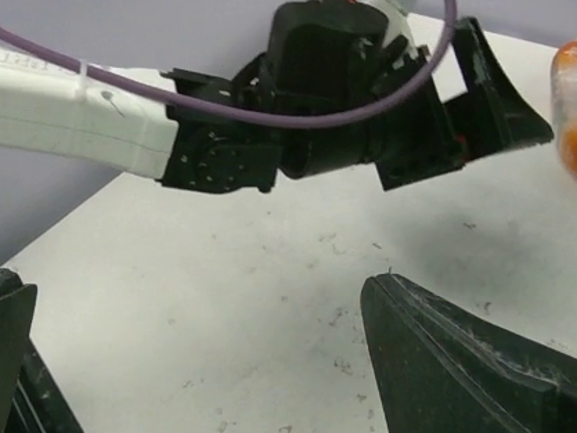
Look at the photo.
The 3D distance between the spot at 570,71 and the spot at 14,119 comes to twenty-one inches.
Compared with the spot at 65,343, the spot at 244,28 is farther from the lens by eleven inches.
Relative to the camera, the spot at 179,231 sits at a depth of twenty-nine inches.
